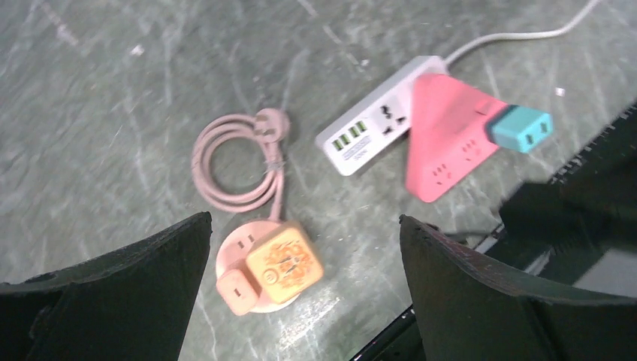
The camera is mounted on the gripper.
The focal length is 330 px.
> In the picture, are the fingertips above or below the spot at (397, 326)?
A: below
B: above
B
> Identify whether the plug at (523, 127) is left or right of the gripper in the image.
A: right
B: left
A
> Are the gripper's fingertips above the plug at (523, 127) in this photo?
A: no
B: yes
A
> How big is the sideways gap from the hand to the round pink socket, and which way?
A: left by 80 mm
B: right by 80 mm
A
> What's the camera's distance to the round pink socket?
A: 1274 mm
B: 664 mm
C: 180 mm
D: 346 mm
D
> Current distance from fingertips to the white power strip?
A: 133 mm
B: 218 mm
B
